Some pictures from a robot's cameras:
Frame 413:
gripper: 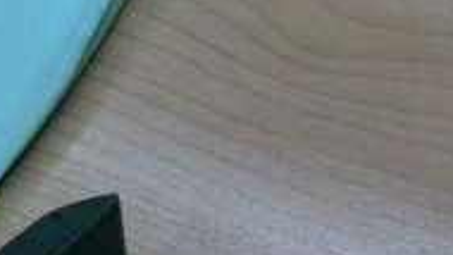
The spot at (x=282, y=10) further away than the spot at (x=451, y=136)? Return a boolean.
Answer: true
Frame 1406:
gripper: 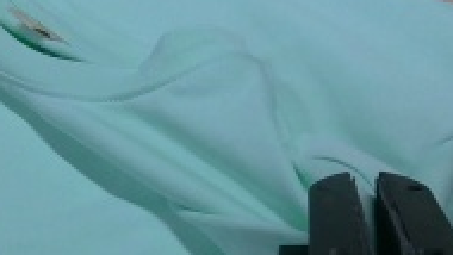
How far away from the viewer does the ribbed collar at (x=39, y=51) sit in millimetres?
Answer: Roughly 207 millimeters.
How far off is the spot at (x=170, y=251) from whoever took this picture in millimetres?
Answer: Approximately 136 millimeters.
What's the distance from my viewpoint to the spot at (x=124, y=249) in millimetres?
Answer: Somewhere near 140 millimeters.
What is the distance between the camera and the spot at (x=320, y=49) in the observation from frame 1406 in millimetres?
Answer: 183 millimeters.
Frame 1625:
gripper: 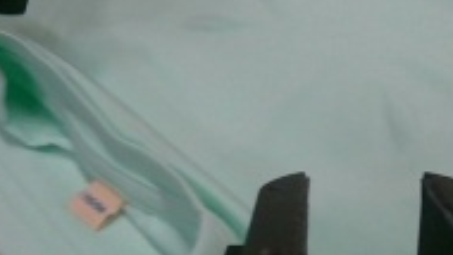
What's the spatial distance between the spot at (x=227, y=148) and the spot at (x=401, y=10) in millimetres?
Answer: Close to 98 millimeters.
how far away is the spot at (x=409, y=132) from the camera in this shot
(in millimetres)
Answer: The spot at (x=409, y=132) sits about 167 millimeters away.
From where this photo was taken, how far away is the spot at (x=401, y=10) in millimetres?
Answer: The spot at (x=401, y=10) sits about 215 millimeters away.
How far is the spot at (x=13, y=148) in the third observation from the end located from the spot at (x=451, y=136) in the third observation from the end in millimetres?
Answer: Roughly 96 millimeters.
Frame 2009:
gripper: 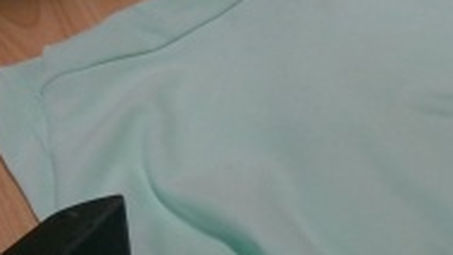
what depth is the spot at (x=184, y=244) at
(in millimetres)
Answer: Maybe 146 millimeters.
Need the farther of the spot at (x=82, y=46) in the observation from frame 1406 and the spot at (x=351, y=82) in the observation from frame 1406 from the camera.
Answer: My answer is the spot at (x=82, y=46) in the observation from frame 1406.
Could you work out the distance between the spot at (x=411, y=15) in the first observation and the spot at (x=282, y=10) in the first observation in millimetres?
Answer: roughly 33 millimeters
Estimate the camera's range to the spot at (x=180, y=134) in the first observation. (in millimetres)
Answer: Somewhere near 121 millimeters.
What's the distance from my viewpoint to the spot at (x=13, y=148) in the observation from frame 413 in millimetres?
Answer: Around 122 millimeters.
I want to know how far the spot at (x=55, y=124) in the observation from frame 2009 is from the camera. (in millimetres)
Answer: The camera is 181 millimeters from the spot at (x=55, y=124) in the observation from frame 2009.
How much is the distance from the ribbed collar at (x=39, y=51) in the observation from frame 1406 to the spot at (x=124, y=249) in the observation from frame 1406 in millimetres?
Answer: 98 millimeters or so.
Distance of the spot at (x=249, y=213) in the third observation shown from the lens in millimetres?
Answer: I'd estimate 149 millimeters.
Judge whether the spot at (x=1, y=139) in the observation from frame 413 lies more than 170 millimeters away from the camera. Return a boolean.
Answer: false
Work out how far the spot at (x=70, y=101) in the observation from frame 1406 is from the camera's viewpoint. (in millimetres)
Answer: Depth: 177 millimeters.
